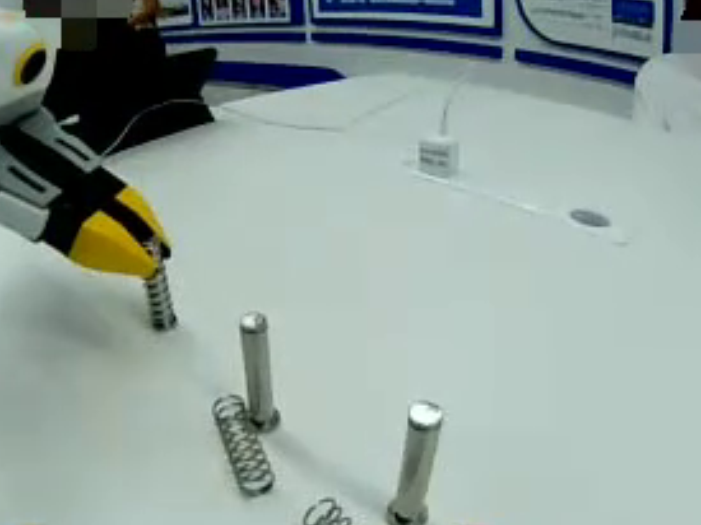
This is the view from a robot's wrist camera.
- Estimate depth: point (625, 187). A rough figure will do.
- I'd say 56 centimetres.
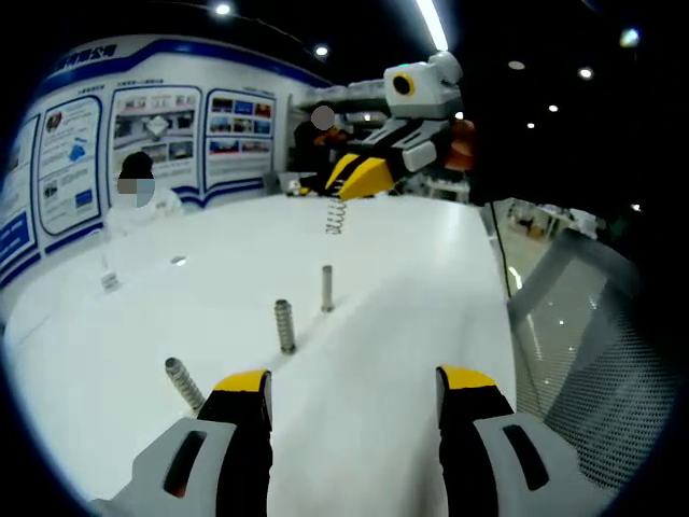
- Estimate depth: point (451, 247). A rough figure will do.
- I'd say 54 centimetres.
